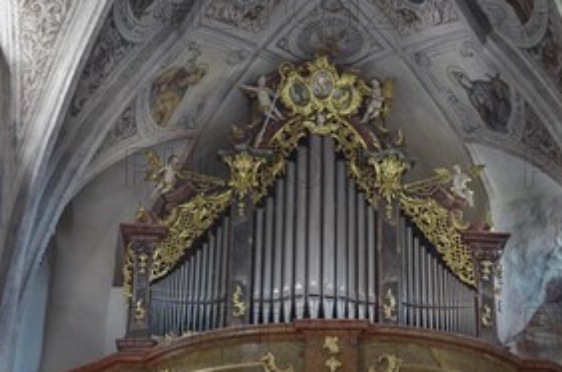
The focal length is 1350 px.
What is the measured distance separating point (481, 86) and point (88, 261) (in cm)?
540

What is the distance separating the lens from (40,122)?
1494 cm

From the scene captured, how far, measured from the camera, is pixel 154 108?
658 inches

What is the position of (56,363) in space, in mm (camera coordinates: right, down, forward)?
(-2737, 2167, 16552)

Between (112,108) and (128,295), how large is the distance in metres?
2.33

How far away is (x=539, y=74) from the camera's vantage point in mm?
15591

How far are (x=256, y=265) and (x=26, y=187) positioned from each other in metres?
2.62

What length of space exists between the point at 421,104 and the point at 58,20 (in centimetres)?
512

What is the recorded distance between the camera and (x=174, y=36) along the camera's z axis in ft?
53.2

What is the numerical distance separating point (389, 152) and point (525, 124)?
174 centimetres

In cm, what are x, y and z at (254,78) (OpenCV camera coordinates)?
(-34, -138, 1747)

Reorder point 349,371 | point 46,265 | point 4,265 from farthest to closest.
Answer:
point 46,265 → point 4,265 → point 349,371

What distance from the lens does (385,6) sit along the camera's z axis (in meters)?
16.6

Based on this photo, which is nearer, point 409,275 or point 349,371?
point 349,371

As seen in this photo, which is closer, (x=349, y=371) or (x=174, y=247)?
(x=349, y=371)

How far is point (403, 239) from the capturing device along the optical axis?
50.2 ft

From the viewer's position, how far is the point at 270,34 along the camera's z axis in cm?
1701

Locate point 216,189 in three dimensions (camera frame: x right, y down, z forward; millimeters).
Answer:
(-760, 48, 15932)

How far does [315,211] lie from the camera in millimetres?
15282

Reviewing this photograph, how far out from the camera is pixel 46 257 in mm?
17108

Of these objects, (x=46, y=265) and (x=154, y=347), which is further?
(x=46, y=265)

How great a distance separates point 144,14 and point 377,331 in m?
5.59

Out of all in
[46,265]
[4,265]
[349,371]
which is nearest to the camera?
[349,371]
